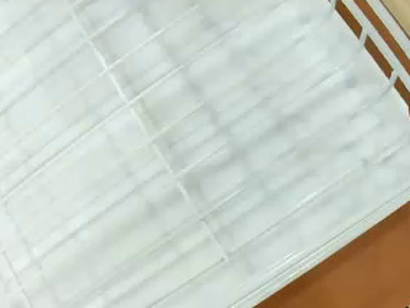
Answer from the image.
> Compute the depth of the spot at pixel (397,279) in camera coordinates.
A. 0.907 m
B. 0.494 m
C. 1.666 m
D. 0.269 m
D
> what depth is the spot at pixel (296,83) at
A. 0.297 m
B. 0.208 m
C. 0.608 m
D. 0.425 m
A
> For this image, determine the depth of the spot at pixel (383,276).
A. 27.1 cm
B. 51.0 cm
A
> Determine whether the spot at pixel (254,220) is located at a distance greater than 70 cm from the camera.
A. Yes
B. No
B
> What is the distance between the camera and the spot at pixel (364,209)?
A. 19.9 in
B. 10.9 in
B
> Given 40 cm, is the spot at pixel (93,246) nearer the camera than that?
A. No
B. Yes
B
